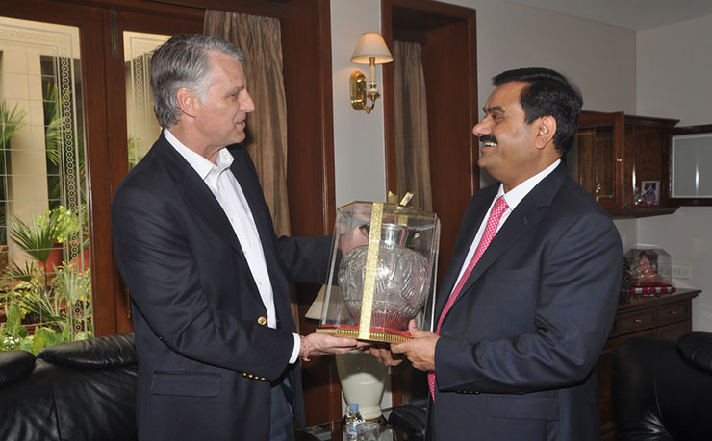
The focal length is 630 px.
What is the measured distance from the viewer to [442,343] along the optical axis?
1617mm

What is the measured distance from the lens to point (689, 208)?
4898 millimetres

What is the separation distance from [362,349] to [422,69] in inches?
108

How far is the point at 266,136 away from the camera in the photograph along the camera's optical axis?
3475mm

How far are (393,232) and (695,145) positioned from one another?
12.8 feet

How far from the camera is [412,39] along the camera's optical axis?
421cm

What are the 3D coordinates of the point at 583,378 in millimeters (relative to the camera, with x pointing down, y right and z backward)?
(390, 563, -1551)

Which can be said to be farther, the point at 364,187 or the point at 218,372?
the point at 364,187

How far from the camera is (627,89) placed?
5.08 m

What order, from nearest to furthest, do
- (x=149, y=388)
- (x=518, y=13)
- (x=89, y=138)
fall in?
(x=149, y=388) < (x=89, y=138) < (x=518, y=13)

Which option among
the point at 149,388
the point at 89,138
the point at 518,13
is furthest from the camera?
the point at 518,13

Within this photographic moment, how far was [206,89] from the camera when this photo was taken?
1782mm

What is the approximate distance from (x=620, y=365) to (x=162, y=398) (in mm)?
1509

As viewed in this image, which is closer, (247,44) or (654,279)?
(247,44)

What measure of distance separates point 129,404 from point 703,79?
4.61m

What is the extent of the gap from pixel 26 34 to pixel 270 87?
4.00 feet

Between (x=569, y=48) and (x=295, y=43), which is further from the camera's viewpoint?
(x=569, y=48)

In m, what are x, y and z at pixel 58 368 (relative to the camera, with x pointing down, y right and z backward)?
(0.51, -1.02, -2.14)

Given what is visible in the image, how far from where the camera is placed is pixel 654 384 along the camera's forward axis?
2057 millimetres

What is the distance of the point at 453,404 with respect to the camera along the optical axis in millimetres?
1667

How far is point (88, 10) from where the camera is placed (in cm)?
300

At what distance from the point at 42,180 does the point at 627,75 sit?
4.35 m

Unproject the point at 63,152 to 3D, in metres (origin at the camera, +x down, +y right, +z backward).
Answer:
(-0.33, -1.40, -3.01)
